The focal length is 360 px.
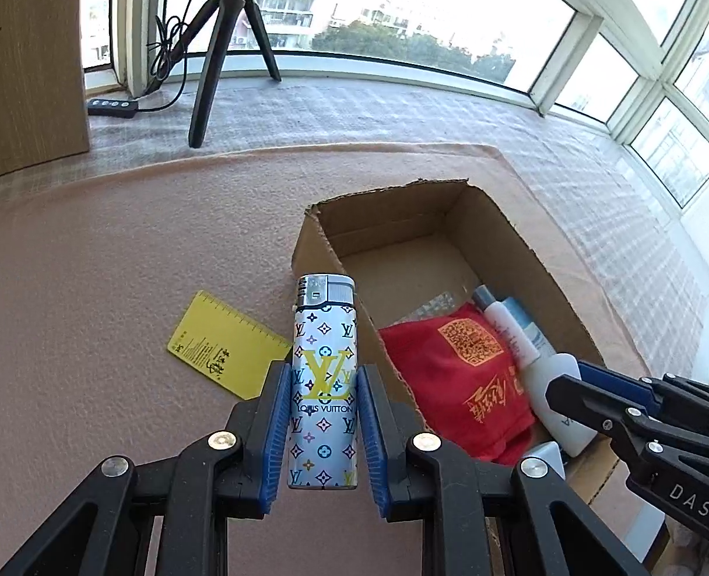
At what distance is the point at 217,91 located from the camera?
37.8cm

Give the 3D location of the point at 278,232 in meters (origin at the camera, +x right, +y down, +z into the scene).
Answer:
(-0.060, -0.044, 0.280)

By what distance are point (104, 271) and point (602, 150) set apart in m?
1.212

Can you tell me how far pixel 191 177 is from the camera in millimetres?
283

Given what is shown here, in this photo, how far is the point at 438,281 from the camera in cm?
29.8

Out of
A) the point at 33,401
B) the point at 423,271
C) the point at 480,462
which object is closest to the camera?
the point at 480,462

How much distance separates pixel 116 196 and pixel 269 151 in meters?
0.154

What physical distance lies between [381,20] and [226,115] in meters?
0.329

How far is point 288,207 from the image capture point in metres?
0.298

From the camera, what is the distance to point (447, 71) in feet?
2.015

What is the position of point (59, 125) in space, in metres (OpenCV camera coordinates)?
(-0.274, -0.153, 0.226)

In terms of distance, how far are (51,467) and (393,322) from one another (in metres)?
0.254

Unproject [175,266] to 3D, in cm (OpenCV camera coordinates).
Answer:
(-12.8, -1.5, 23.4)

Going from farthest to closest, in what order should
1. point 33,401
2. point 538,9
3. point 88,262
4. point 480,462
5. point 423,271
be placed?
point 538,9
point 423,271
point 88,262
point 33,401
point 480,462

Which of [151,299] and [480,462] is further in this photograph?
[151,299]

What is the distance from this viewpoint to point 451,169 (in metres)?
0.419

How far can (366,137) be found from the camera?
0.401 meters

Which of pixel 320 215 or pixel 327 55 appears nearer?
pixel 320 215

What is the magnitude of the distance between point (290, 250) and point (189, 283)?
82 millimetres

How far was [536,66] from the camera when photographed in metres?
0.684

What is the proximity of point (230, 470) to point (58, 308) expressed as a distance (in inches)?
8.22

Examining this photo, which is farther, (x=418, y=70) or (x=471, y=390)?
(x=418, y=70)

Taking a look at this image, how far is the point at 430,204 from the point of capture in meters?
0.295
